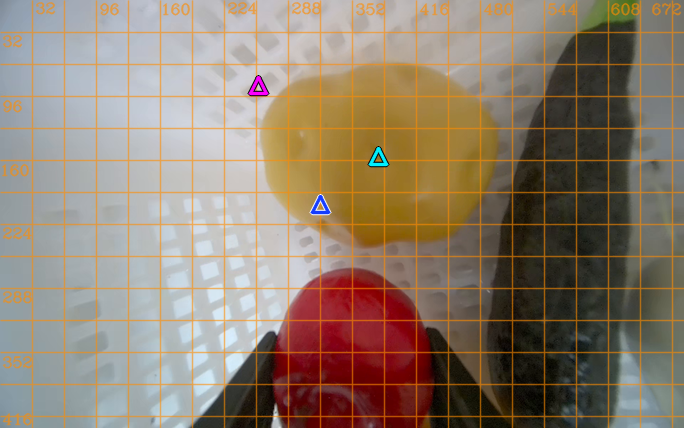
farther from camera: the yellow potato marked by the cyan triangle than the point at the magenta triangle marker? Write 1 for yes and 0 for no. 0
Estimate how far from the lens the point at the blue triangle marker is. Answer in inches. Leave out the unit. 3.6
